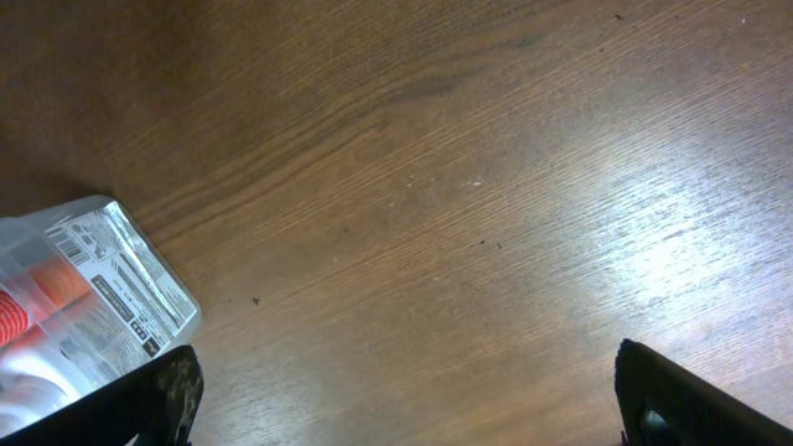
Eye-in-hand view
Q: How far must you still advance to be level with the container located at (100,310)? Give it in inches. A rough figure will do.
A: Something like 4 inches.
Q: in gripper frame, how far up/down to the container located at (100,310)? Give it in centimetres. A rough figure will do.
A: It's 6 centimetres down in the gripper's frame.
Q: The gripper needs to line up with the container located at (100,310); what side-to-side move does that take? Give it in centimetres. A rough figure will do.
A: Just about 16 centimetres left.
